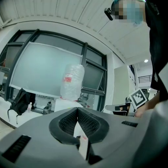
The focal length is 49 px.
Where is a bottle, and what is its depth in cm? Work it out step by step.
Position in the image: (72, 82)
Edge pixels: (68, 100), (75, 64)
Apparent span = sqrt((75 - 68)^2 + (100 - 64)^2) = 37 px
Real span: about 45.3 cm
Distance = focal length * real span / apparent span = 49 * 45.3 / 37 = 60.0 cm
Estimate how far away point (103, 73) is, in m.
1.744
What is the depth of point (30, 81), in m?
0.914
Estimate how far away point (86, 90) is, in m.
1.292
